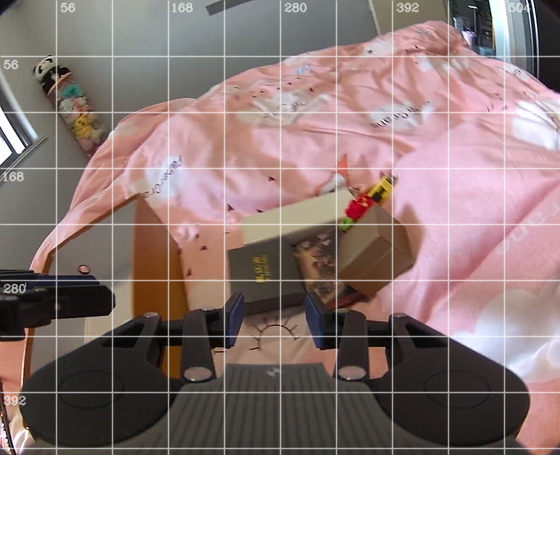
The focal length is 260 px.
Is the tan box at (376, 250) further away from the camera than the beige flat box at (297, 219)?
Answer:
no
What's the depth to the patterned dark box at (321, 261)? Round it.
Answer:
29 cm
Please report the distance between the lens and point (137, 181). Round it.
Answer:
55 cm
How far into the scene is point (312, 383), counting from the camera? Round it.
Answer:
5 cm
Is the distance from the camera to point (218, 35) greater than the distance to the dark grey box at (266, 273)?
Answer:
yes
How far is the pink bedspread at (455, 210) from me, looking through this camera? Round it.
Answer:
19 cm
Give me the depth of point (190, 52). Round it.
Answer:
153 cm
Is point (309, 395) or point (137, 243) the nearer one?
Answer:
point (309, 395)
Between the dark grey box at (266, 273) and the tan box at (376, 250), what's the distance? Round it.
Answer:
12 cm
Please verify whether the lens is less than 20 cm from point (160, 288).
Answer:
no
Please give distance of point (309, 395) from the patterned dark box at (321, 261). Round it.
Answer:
24 cm
